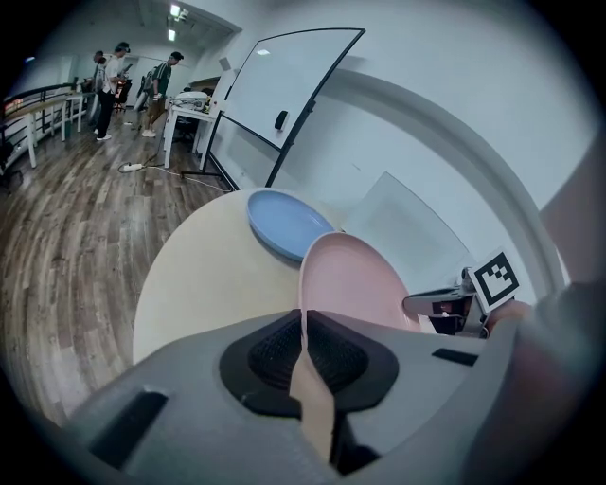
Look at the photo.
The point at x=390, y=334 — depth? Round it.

From where the picture was taken, the point at x=390, y=334 is about 6 cm away.

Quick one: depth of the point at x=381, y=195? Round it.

From the viewpoint of this photo, the point at x=381, y=195 is 40 cm away.

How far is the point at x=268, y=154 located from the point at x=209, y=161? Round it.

A straight line from the point at x=268, y=154 to the point at x=209, y=161 would be 136 cm long.

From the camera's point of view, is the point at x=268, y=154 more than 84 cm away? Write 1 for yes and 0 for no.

1

